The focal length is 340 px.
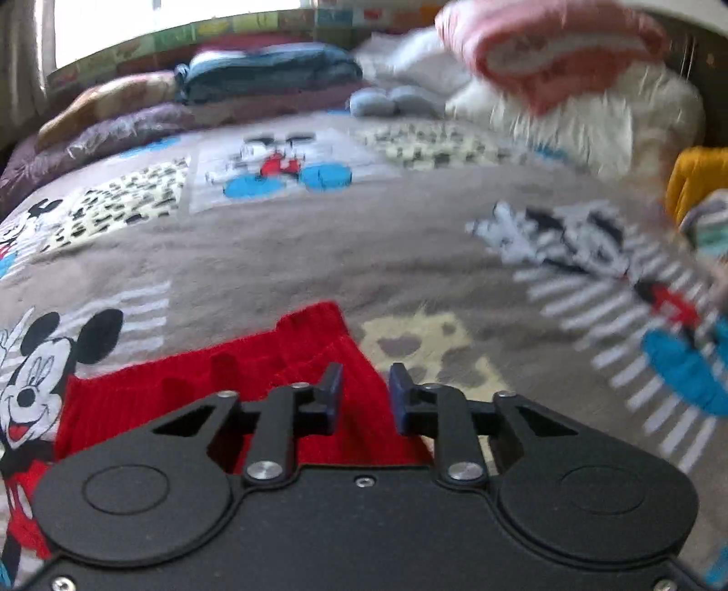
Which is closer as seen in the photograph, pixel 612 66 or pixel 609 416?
pixel 609 416

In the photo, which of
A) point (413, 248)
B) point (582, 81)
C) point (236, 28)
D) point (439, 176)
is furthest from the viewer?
point (236, 28)

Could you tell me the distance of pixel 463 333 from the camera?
0.771 feet

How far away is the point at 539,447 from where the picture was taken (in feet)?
0.201

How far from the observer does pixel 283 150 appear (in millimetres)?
553

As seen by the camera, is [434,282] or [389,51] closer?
[434,282]

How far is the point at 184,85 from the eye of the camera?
759mm

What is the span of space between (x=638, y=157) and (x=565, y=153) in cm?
16.0

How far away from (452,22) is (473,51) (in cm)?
25.2

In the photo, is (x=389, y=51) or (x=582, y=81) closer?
(x=582, y=81)

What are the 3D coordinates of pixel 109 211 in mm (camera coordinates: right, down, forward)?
(-400, -127, 406)

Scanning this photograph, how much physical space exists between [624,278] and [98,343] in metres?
0.506

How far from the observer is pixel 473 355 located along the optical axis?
0.723 feet

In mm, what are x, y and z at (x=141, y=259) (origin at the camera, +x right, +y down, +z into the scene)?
(-237, -35, 300)

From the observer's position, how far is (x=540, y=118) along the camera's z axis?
1.940 ft

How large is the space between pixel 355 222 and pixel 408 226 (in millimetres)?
55

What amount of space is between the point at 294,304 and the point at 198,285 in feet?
0.306

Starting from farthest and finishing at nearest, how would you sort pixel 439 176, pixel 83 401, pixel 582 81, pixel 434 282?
pixel 582 81, pixel 439 176, pixel 434 282, pixel 83 401

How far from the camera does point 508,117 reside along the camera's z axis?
25.90 inches

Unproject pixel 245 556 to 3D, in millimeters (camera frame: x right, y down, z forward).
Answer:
(-19, 42, 39)

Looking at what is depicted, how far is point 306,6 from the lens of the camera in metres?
1.018

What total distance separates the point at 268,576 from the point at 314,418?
6.0 centimetres

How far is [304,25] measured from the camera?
1067 millimetres
